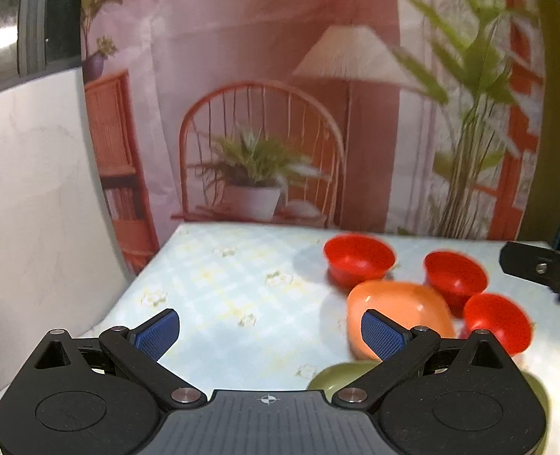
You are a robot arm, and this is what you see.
Is pixel (x=332, y=321) more distant from the camera than 40 cm? -> no
Between the orange plate at (x=396, y=311) and the red bowls at (x=358, y=258), which is nearer the lens? -> the orange plate
I'm trying to tell which is farther from the camera, pixel (x=77, y=273) or pixel (x=270, y=258). -> pixel (x=77, y=273)
